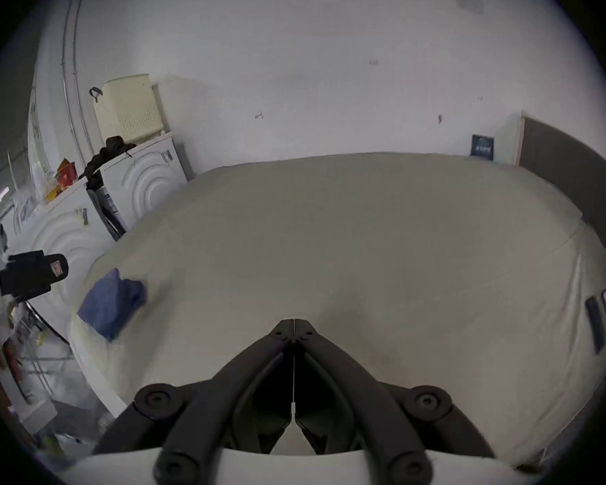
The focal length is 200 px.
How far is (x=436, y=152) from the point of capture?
818 mm

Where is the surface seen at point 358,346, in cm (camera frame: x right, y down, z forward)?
(7.2, 13.4, 22.5)

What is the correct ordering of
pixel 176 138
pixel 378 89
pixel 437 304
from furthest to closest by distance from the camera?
1. pixel 176 138
2. pixel 378 89
3. pixel 437 304

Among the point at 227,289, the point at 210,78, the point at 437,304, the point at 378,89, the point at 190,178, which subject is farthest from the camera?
the point at 190,178

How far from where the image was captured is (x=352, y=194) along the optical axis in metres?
0.531

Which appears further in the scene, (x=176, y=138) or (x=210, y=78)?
(x=176, y=138)

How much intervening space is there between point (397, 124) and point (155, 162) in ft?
4.401

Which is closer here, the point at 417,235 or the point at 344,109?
the point at 417,235

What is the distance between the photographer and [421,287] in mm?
271

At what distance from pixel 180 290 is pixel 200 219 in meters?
0.297

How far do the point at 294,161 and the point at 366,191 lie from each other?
1.724 ft

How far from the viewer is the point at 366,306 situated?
269 mm

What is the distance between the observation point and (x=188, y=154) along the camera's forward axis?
3.740ft

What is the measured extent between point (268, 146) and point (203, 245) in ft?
2.624

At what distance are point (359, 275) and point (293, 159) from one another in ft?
2.768

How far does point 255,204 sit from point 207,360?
1.491 feet

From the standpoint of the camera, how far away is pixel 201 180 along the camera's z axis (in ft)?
3.222

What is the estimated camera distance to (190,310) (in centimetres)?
30.3

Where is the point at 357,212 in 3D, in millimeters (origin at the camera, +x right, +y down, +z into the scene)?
(131, -73, 457)

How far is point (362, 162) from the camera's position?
77.2 cm

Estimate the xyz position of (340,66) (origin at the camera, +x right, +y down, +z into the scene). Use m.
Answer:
(0.188, -0.830, 0.669)

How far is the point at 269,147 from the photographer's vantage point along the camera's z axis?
1.019m

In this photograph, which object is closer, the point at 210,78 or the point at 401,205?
the point at 401,205
